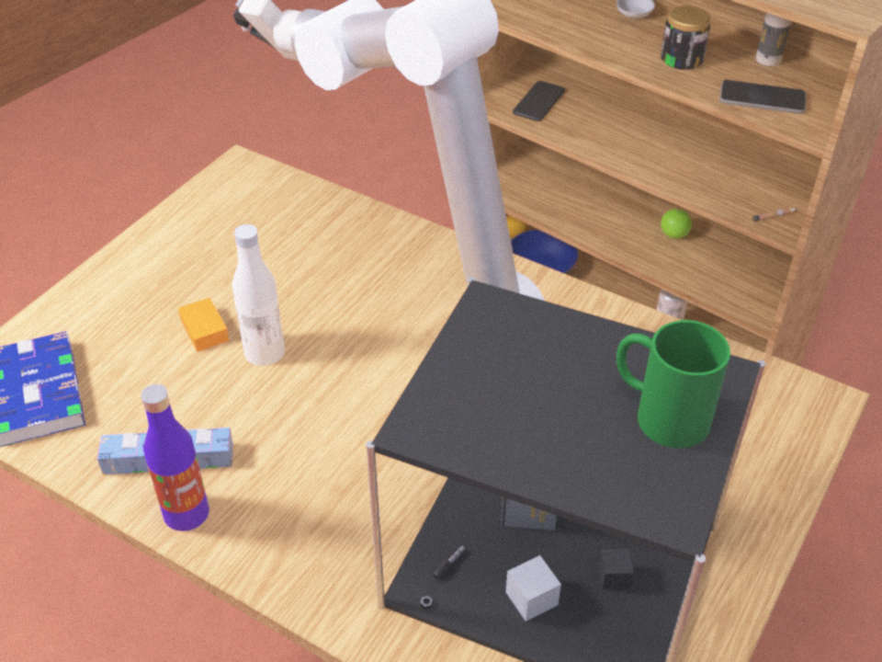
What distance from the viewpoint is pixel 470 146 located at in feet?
4.483

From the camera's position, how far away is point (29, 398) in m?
1.540

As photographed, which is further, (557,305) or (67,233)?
(67,233)

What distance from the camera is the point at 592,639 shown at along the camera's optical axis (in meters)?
1.294

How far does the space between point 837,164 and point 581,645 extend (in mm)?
1164

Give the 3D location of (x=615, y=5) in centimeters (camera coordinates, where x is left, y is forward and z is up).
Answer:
(-37.4, 236.2, 69.8)

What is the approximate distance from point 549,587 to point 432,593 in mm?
147

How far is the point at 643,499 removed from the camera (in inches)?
42.16

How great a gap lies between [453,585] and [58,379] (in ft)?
2.130

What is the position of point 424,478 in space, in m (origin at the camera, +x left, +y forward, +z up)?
(0.022, 1.476, -0.198)

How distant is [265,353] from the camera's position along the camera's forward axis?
160.6 centimetres

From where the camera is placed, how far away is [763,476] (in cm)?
147.9

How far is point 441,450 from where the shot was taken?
3.653 ft

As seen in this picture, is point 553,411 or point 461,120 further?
point 461,120

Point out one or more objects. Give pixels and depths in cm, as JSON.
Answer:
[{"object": "plug", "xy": [446, 564], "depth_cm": 135.3}, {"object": "mug", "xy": [674, 392], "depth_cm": 106.3}]

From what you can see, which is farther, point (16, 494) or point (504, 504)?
point (16, 494)

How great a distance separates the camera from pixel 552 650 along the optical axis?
4.210 ft

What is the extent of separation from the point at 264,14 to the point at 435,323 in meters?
0.515
